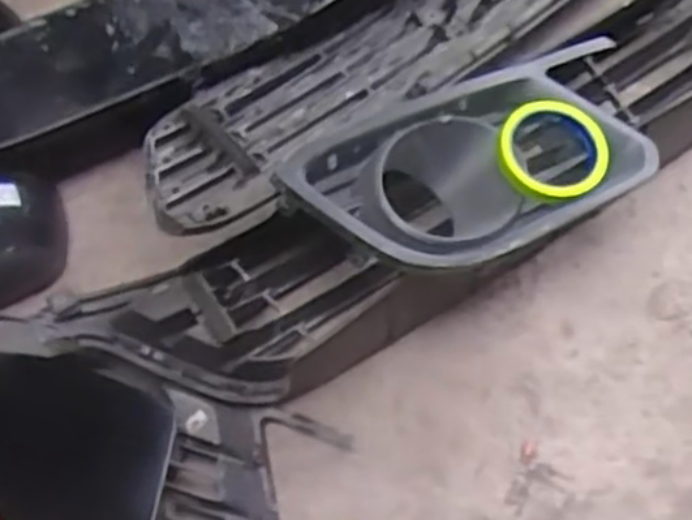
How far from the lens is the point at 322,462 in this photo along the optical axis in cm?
80.3

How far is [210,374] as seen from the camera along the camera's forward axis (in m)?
0.776

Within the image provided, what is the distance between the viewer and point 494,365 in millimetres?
844

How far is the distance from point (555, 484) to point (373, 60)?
44.5cm

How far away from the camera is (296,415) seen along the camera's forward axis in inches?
31.82

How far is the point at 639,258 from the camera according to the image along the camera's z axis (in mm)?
892

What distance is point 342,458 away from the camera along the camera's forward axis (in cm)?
80.3

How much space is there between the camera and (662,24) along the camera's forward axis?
0.965 metres

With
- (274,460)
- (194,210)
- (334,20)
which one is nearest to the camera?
(194,210)

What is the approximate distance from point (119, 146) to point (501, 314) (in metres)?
0.416

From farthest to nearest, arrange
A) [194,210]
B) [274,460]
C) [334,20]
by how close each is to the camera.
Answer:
[334,20] → [274,460] → [194,210]

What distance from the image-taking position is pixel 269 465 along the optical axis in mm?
787

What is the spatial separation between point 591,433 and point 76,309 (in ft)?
1.579

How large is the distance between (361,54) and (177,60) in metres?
0.190

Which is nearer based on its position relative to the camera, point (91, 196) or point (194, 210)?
point (194, 210)

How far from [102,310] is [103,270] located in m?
0.108

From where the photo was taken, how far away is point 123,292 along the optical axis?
77.1 centimetres

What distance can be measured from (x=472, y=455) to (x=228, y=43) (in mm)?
451

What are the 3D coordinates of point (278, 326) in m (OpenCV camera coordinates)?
(-0.060, 0.059, 0.778)

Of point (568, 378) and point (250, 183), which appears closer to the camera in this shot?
point (250, 183)

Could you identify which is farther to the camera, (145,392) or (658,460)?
(658,460)

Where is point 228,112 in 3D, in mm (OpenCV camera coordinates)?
(-114, -143, 843)

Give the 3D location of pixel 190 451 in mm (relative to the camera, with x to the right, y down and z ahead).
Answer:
(-136, 168, 766)
